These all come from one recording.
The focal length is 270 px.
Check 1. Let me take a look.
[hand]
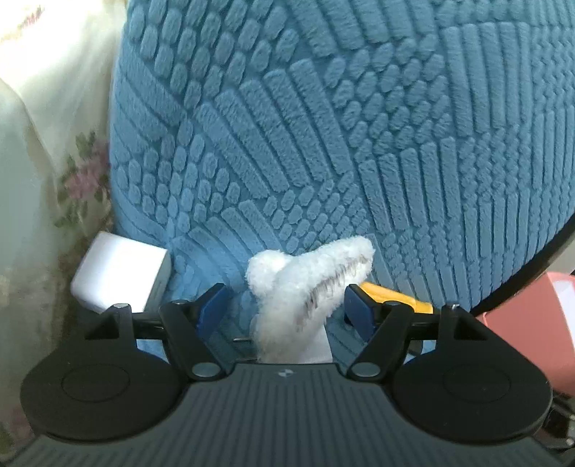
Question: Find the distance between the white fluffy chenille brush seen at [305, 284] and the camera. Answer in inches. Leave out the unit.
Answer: 5.4

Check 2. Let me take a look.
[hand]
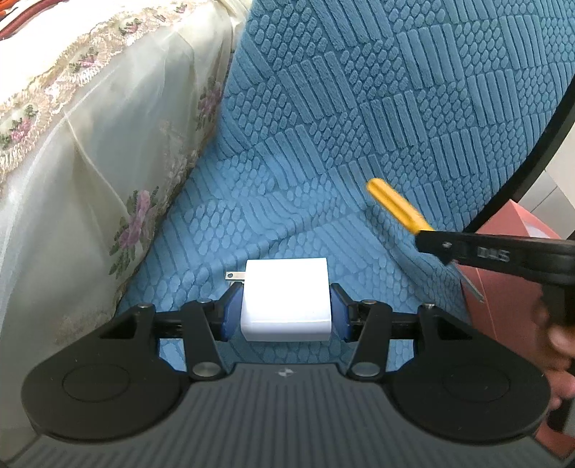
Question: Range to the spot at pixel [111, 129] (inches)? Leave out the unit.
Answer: 4.5

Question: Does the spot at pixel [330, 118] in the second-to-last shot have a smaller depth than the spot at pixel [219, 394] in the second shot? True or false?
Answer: false

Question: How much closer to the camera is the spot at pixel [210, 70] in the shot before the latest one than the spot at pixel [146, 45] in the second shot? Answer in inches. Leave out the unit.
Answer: 1.2

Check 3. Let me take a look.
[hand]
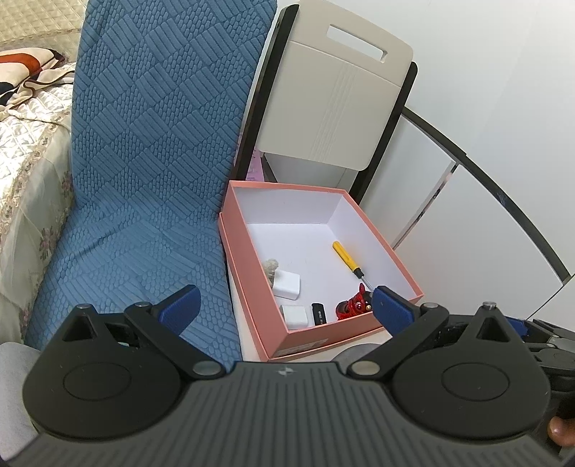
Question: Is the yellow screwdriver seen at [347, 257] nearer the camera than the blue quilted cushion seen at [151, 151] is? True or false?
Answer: false

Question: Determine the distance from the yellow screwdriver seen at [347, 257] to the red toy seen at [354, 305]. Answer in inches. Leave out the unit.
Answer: 7.1

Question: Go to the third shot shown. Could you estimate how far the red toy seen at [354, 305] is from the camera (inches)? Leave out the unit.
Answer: 18.7

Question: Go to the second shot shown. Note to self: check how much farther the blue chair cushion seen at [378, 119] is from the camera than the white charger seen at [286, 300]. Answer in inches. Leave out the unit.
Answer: 4.5

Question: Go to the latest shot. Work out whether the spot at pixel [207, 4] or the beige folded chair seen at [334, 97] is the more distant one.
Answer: beige folded chair seen at [334, 97]

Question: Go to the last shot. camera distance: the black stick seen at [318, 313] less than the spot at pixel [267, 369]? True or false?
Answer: false

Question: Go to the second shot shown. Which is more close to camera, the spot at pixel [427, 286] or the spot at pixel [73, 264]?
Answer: spot at pixel [73, 264]

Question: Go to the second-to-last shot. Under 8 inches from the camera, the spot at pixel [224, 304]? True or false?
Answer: true

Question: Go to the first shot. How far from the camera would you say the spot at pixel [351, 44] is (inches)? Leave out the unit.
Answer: 3.7

